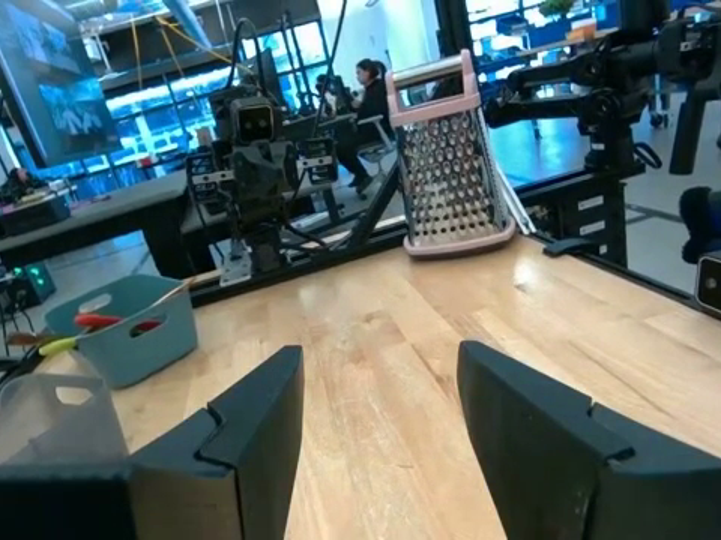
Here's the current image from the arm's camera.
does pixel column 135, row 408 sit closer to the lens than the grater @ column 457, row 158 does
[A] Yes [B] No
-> A
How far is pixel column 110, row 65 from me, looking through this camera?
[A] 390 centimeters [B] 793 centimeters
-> A
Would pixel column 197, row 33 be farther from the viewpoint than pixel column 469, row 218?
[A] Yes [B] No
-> A
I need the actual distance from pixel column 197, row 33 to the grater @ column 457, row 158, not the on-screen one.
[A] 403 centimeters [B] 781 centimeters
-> A
